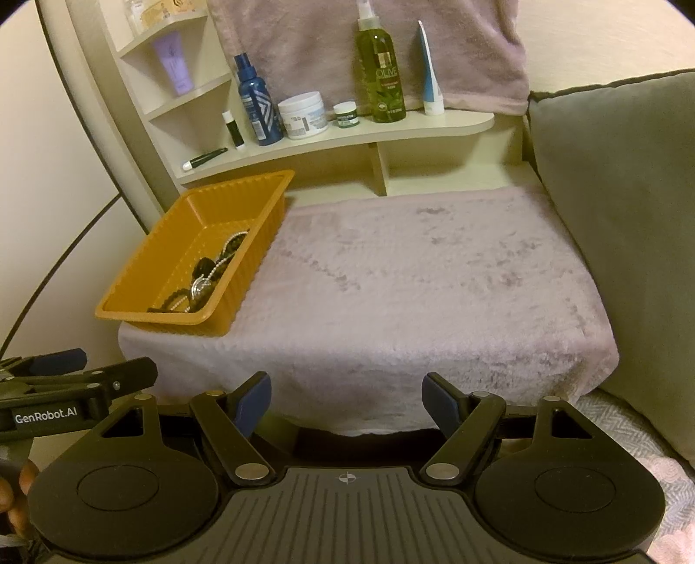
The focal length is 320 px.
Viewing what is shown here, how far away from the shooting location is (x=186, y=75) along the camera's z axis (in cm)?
36.2

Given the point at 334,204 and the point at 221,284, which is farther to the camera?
the point at 334,204

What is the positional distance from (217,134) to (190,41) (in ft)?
0.612

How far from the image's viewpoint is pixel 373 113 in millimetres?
394

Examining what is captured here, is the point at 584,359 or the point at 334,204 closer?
the point at 584,359

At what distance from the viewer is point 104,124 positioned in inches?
17.02

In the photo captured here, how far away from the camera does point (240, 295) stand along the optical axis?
344 mm

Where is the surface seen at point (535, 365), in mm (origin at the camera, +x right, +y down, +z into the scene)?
(167, 62, 246)

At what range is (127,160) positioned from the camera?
0.500 m

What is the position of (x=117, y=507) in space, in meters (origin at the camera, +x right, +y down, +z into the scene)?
(-0.039, 0.036, 0.036)

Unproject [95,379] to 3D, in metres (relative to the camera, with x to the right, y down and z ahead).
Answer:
(-0.127, 0.043, 0.123)

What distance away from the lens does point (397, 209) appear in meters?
0.409

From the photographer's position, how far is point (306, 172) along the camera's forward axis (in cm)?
52.5

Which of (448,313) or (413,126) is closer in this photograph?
(448,313)

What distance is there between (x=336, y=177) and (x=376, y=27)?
0.262 meters

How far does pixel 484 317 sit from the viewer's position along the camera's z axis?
0.273 metres

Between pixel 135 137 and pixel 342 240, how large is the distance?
1.666 ft

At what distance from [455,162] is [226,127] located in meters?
0.393

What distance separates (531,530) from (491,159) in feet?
1.742

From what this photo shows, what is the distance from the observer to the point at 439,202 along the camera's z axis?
401mm

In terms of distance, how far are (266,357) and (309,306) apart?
0.068m
